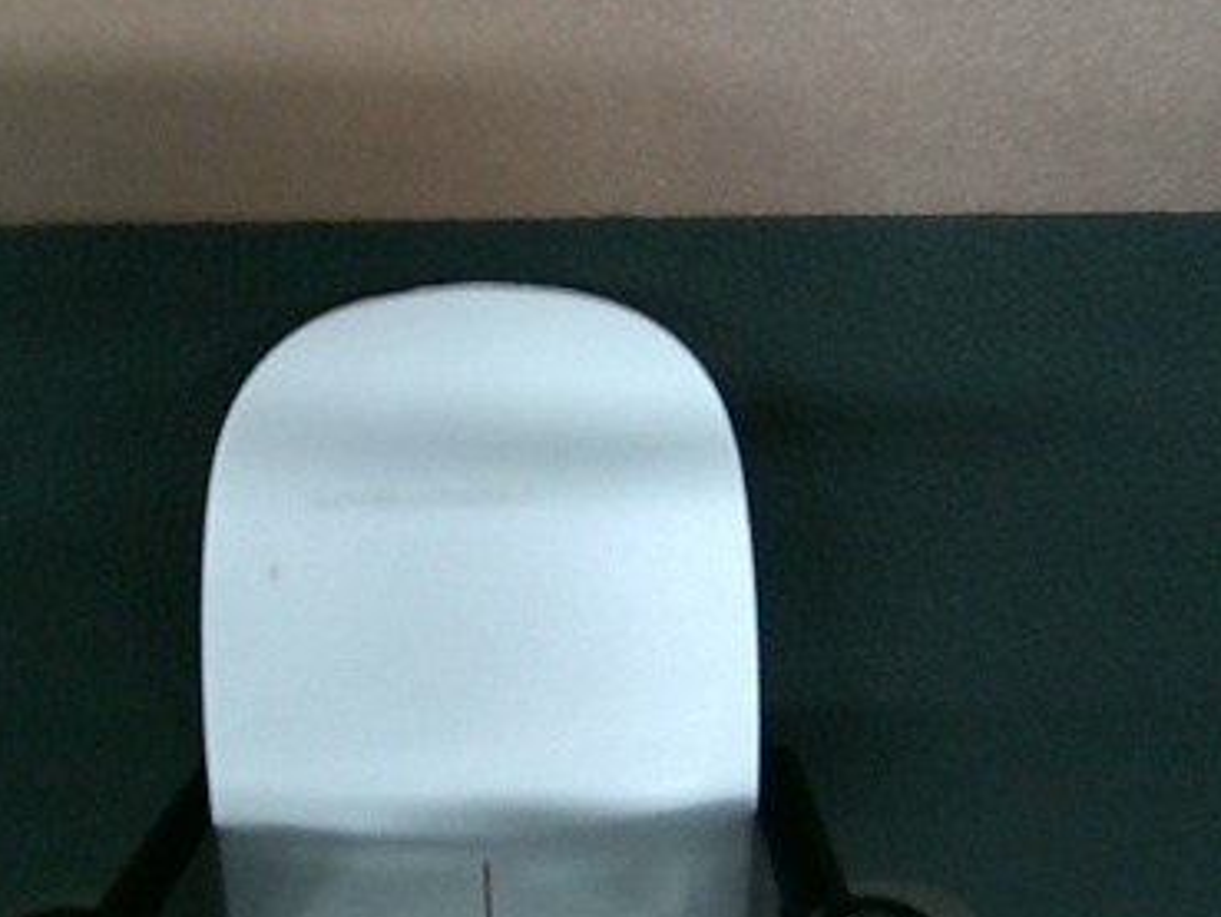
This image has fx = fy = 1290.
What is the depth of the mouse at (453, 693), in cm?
13.9
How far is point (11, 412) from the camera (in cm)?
14.6
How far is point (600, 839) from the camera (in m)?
0.140
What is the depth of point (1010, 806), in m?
0.167
